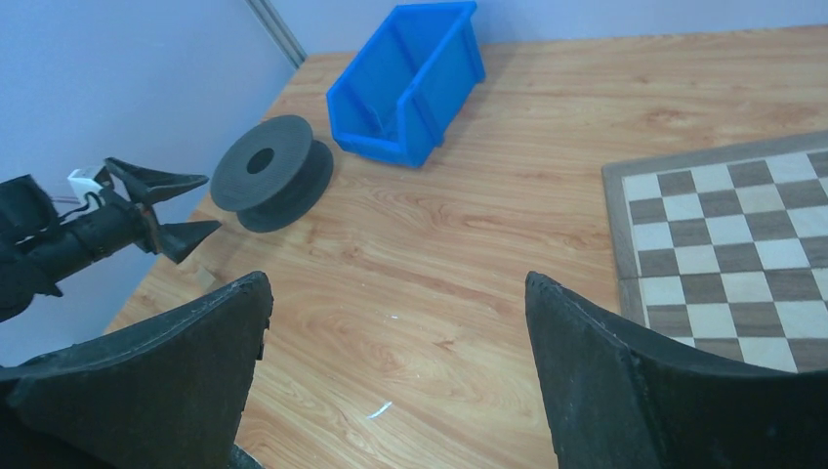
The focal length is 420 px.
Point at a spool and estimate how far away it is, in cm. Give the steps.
Location: (271, 178)
Edges: (236, 212), (312, 136)
Apparent size = √((312 − 236)² + (212 − 136)²) = 107 px
Physical size ≈ 16.4 cm
Distance = focal length × physical size / apparent size = 420 × 16.4 / 107 = 64.4 cm
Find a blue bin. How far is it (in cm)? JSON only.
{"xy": [440, 67], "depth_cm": 58.3}
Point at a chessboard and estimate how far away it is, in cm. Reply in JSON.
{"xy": [717, 210], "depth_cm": 39.5}
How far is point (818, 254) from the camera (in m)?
0.344
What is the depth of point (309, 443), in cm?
46.3
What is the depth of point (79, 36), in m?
0.649
